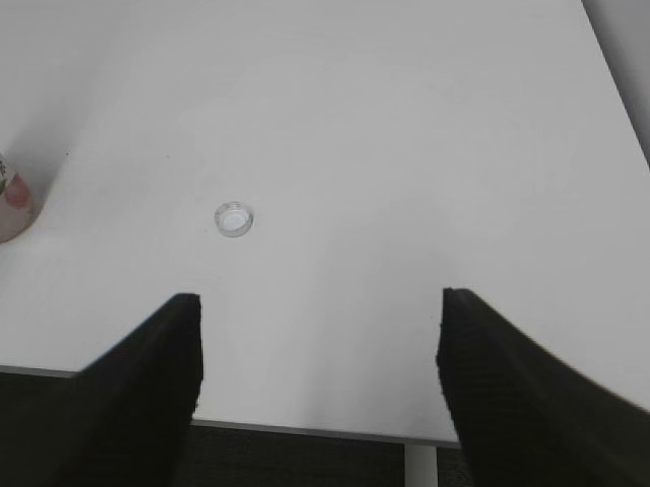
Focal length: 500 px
Please find the distance between the bottle and the gripper's fingertips. Report lengths in mm. Roughly is fine. Answer in JSON.
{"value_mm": 371}

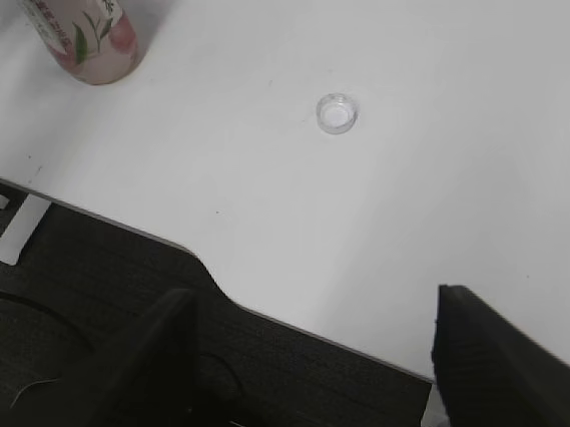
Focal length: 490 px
Please find the distance between the bottle and the gripper's fingertips. Report lengths in mm. Roughly is fine. Answer in JSON.
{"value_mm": 317}

